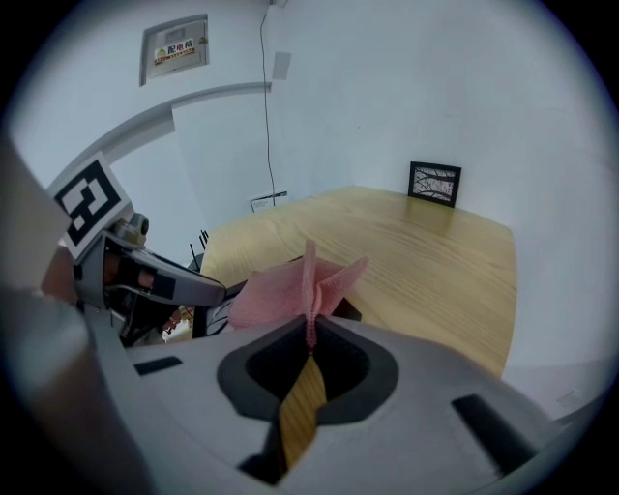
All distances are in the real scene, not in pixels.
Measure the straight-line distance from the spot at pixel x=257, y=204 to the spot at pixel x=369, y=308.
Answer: 103.4 centimetres.
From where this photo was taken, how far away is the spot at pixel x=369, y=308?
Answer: 12.6 centimetres.
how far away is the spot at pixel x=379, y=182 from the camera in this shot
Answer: 48.6 centimetres.
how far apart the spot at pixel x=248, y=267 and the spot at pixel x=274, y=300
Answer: 9.7 centimetres.
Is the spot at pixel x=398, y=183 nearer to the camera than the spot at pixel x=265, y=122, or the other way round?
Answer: The spot at pixel x=398, y=183.
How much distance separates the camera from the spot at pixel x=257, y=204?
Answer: 99.4 centimetres.
